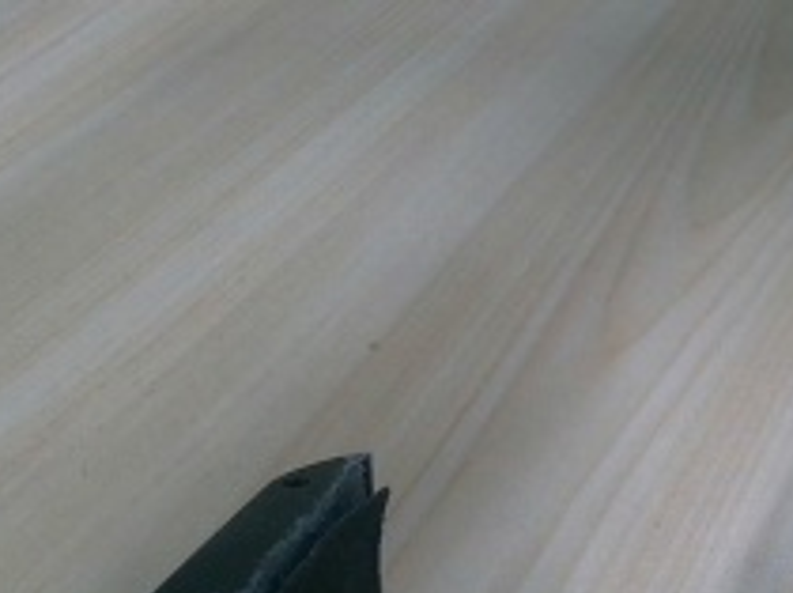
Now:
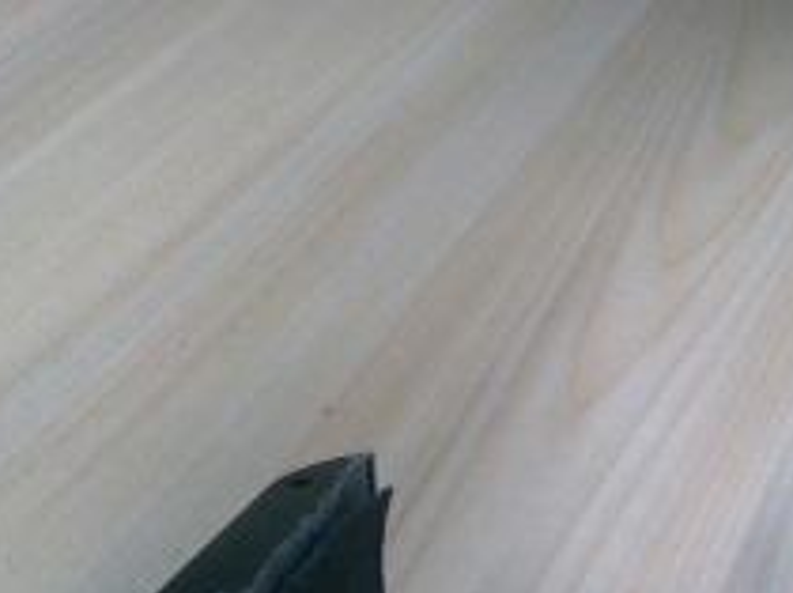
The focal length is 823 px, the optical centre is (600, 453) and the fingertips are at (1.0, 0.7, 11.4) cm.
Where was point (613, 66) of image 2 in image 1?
[652, 42]
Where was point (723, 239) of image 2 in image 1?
[751, 204]
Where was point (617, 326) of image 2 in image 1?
[647, 281]
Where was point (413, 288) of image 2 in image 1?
[454, 243]
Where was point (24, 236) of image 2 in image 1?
[64, 206]
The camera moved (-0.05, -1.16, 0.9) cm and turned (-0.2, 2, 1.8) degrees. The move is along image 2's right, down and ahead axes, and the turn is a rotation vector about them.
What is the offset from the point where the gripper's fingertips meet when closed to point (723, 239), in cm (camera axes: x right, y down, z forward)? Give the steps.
In image 1: (751, 204)
Lens distortion: small
With the camera's turn undone = (751, 204) rotated by (0.2, -2, -1.8) degrees = (714, 198)
Parallax in y = 198 - 239 = -41 px
Pixels from centre = 198 - 453 = -255 px
Depth = (focal length * move down - pixels from centre * move ahead) / parallax = (823 * (-1.16) - (-255) * 0.9) / (-41) = (-954.68 - (-229.5)) / (-41) = -725.18 / (-41) = 17.7 cm
Right of the camera = (x - centre x) * depth / focal length = (723 - 600) * 17.7 / 823 = 2.6 cm
Down from the camera = (y - centre y) * depth / focal length = (239 - 453) * 17.7 / 823 = -4.6 cm
From the fingertips = (right, down, depth) - fingertips = (2.6, -4.6, 17.7) - (1.0, 0.7, 11.4) = (1.6, -5.3, 6.3) cm
Between the fingers? no
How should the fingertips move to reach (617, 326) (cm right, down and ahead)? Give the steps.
In image 1: (647, 281)
Lens distortion: small
With the camera's turn undone = (647, 281) rotated by (0.2, -2, -1.8) degrees = (613, 277)
Parallax in y = 277 - 326 = -49 px
Pixels from centre = 277 - 453 = -176 px
Depth = (focal length * move down - pixels from centre * move ahead) / parallax = (823 * (-1.16) - (-176) * 0.9) / (-49) = (-954.68 - (-158.4)) / (-49) = -796.28 / (-49) = 16.3 cm
Right of the camera = (x - centre x) * depth / focal length = (617 - 600) * 16.3 / 823 = 0.3 cm
Down from the camera = (y - centre y) * depth / focal length = (326 - 453) * 16.3 / 823 = -2.5 cm
From the fingertips = (right, down, depth) - fingertips = (0.3, -2.5, 16.3) - (1.0, 0.7, 11.4) = (-0.7, -3.2, 4.9) cm
Between the fingers? no
